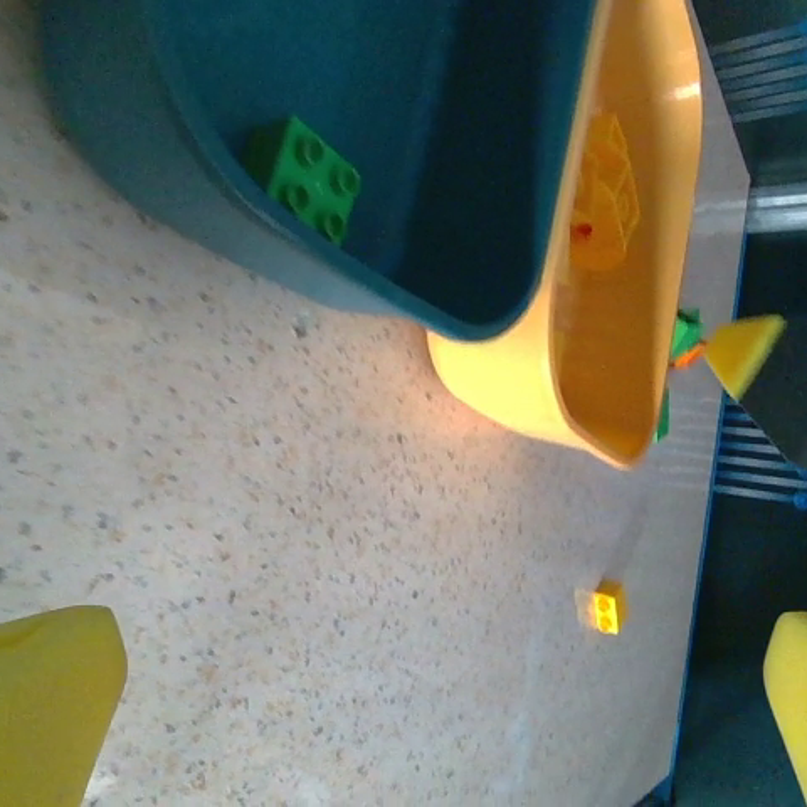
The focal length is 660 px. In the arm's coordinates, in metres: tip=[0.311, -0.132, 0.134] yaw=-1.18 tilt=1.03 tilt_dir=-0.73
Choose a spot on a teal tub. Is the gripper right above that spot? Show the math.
Teal tub: pixel (148, 135)
Spot straight below the gripper: (34, 514)
Error right in the picture ≈ 0.003 m
Error up in the picture ≈ 0.083 m
Picture right, in the arm's axes = (cos(yaw), sin(yaw)) = (cos(-1.18), sin(-1.18)) = (0.381, -0.925)
Picture up, in the arm's axes = (-sin(yaw), cos(yaw)) = (0.925, 0.381)
Move = error right × picture right + error up × picture up = 0.003 × (0.381, -0.925) + 0.083 × (0.925, 0.381) = (0.078, 0.029) m
New position = tip + move = (0.311, -0.132) + (0.078, 0.029) = (0.389, -0.103) m
Distance to move = √(0.078² + 0.029²) = 0.083 m
Lined up (within 0.02 m)? 0.083 ≥ 0.02, so no
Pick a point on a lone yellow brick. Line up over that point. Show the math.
Lone yellow brick: pixel (602, 607)
Spot straight below the gripper: (34, 514)
Error right in the picture ≈ 0.379 m
Error up in the picture ≈ -0.149 m
Picture right, in the arm's axes = (cos(yaw), sin(yaw)) = (cos(-1.18), sin(-1.18)) = (0.381, -0.925)
Picture up, in the arm's axes = (-sin(yaw), cos(yaw)) = (0.925, 0.381)
Move = error right × picture right + error up × picture up = 0.379 × (0.381, -0.925) + (-0.149) × (0.925, 0.381) = (0.007, -0.407) m
New position = tip + move = (0.311, -0.132) + (0.007, -0.407) = (0.318, -0.539) m
Distance to move = √(0.007² + (-0.407)²) = 0.407 m
Already lined up (within 0.02 m)? 0.407 ≥ 0.02, so no
